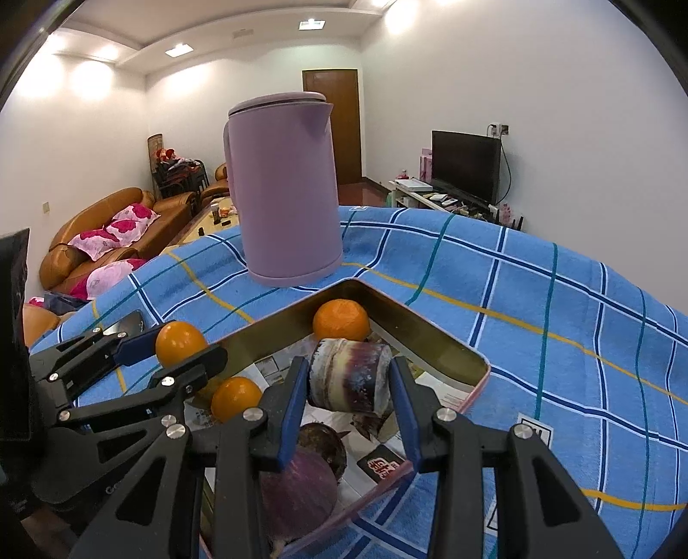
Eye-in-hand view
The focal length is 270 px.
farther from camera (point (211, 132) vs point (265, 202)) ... Point (211, 132).
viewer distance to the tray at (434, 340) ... 18.9 cm.
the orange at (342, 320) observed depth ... 21.1 cm.
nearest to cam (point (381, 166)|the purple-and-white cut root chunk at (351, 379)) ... The purple-and-white cut root chunk at (351, 379).
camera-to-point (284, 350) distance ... 22.9 cm.
